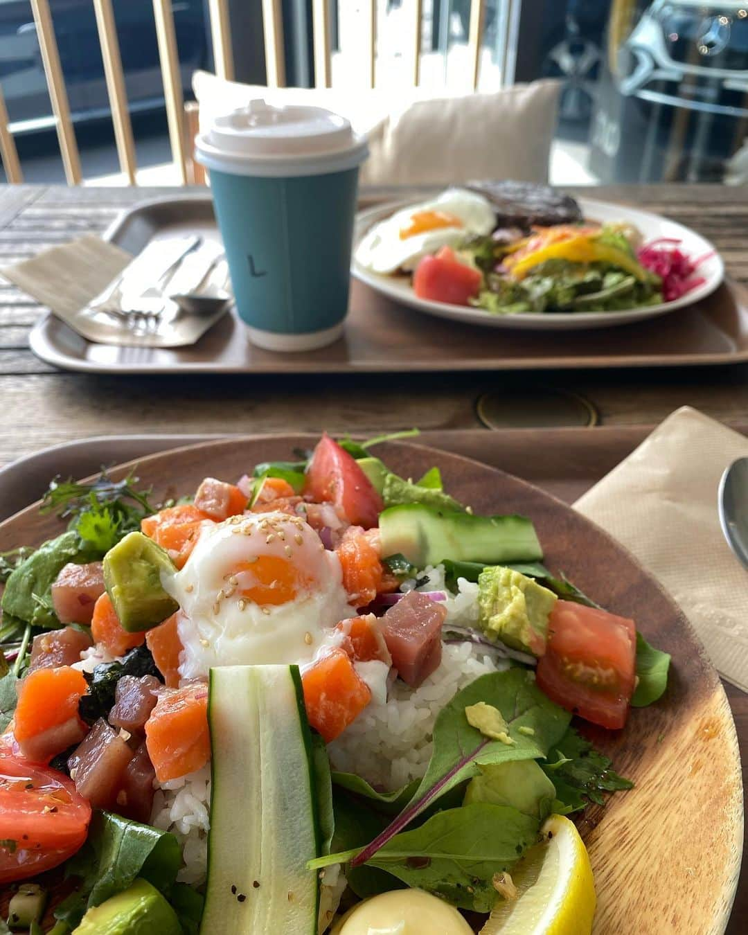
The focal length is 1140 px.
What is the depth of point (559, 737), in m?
0.440
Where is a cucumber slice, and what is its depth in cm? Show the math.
Position in the image: (456, 537)
Opposite edges: (379, 529), (539, 544)
Apparent size = √((539 - 379)² + (544 - 529)²) = 161 px
Actual size ≈ 6.8 cm
Distance from the camera = focal length · actual size / apparent size = 1140 · 6.8 / 161 = 48.1 cm
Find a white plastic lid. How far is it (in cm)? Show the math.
Position in the image: (280, 142)
Opposite edges: (195, 140), (366, 142)
Apparent size = √((366 - 195)² + (142 - 140)²) = 171 px
Actual size ≈ 8.9 cm
Distance from the camera = focal length · actual size / apparent size = 1140 · 8.9 / 171 = 59.3 cm
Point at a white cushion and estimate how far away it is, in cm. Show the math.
Position in the image: (422, 127)
Opposite edges: (195, 96), (549, 144)
Apparent size = √((549 - 195)² + (144 - 96)²) = 357 px
Actual size ≈ 32.1 cm
Distance from the camera = focal length · actual size / apparent size = 1140 · 32.1 / 357 = 102.5 cm
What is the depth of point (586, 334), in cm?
68.9
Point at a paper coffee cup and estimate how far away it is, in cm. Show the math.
Position in the image: (285, 218)
Opposite edges: (274, 107), (298, 349)
Apparent size = √((298 - 274)² + (349 - 107)²) = 243 px
Actual size ≈ 13.2 cm
Distance from the camera = focal length · actual size / apparent size = 1140 · 13.2 / 243 = 61.9 cm
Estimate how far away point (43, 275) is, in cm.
68.0
